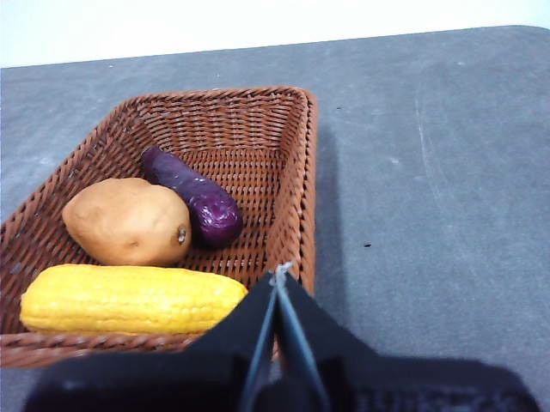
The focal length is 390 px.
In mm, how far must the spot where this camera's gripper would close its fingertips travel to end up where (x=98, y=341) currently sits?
91

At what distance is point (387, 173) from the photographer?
1.182 ft

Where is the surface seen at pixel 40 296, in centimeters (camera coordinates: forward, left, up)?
(20.6, 12.8, -4.9)

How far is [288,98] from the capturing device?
1.174 ft

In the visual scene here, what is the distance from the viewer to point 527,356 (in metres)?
0.218

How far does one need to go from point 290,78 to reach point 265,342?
515mm

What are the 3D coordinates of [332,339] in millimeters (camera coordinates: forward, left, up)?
(85, -11, -30)

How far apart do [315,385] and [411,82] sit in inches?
19.96

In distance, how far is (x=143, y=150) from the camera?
37.1cm

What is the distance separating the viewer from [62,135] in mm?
475

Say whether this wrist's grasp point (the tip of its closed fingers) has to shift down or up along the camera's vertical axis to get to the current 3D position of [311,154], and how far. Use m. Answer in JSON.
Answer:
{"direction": "up", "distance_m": 0.062}

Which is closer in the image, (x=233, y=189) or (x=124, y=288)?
(x=124, y=288)

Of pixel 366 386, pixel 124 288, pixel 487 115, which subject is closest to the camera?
pixel 366 386

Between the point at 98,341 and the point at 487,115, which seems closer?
the point at 98,341

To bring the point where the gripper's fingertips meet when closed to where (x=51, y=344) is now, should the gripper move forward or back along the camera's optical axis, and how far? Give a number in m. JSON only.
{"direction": "forward", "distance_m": 0.035}

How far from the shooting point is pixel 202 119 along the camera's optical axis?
1.247ft

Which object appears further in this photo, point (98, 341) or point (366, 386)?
point (98, 341)

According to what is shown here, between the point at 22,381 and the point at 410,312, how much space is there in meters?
0.237

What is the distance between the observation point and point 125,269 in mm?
221

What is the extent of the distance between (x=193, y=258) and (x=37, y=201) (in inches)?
4.32

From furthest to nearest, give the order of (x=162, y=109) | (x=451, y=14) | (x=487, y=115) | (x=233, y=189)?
(x=451, y=14), (x=487, y=115), (x=162, y=109), (x=233, y=189)

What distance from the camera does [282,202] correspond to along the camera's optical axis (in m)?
0.289

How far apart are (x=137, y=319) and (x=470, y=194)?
27.5cm

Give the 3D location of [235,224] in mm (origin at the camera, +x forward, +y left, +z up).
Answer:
(263, 32, -13)

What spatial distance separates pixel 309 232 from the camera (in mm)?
217

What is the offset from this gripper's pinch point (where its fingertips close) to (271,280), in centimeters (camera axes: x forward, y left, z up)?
(-1.4, 0.3, 0.3)

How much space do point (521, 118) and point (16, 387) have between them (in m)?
0.494
